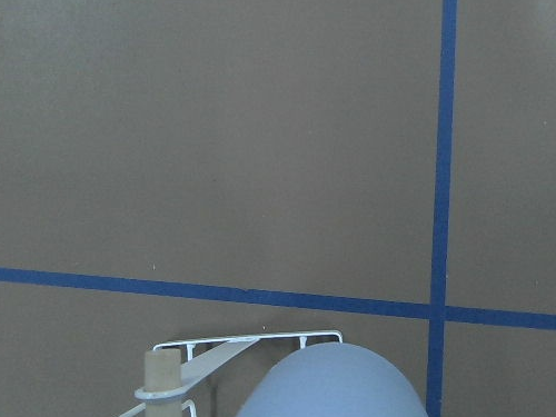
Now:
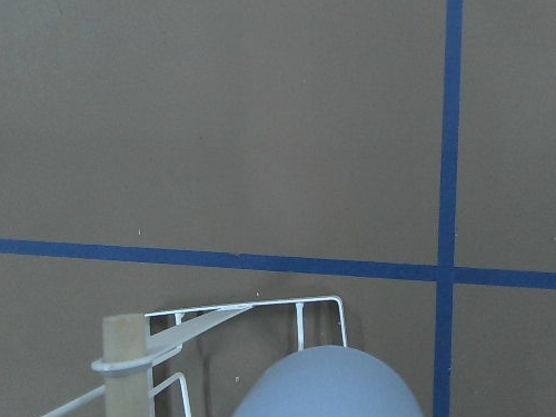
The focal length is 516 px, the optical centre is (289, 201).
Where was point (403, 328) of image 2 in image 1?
[397, 362]
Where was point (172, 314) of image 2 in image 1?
[184, 344]
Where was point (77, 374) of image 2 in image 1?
[92, 397]
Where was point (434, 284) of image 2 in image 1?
[426, 321]
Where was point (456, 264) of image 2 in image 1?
[447, 303]
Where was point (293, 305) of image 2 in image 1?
[296, 338]
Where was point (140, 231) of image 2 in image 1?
[155, 266]
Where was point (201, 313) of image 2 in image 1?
[213, 344]
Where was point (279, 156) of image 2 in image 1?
[286, 199]
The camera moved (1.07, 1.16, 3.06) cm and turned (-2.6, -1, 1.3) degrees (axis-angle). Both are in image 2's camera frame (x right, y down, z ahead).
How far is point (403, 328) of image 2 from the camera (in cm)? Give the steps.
In image 1: (397, 362)
Lens distortion: small
Without the rotation = (397, 362) rotated by (2.6, 1, -1.3) degrees = (408, 335)
Disparity in y = 335 - 328 = 7 px, too small to triangulate
Depth ≈ 31.9 cm
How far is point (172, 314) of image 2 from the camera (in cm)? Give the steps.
In image 1: (184, 344)
Lens distortion: small
Without the rotation = (184, 344) rotated by (2.6, 1, -1.3) degrees = (197, 321)
Disparity in x = 197 - 172 = 25 px
Pixels from centre = 197 - 289 = -92 px
Depth = (focal length * move right - pixels from centre * move ahead) / disparity = (516 * 1.07 - (-92) * 3.06) / 25 = (552.12 - (-281.52)) / 25 = 833.64 / 25 = 33.3 cm
